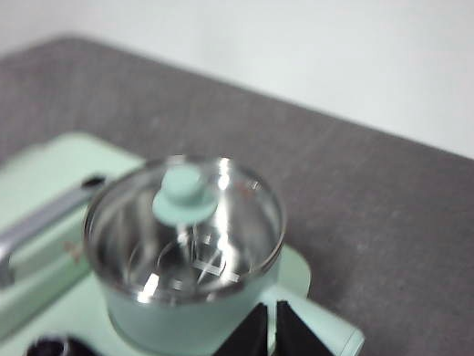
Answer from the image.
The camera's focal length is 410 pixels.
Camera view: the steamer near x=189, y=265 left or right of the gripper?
Left
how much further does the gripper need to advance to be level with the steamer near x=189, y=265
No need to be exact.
21cm
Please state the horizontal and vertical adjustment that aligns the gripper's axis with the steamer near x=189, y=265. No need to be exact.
7cm to the left and 9cm down
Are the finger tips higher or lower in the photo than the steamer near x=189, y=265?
Lower
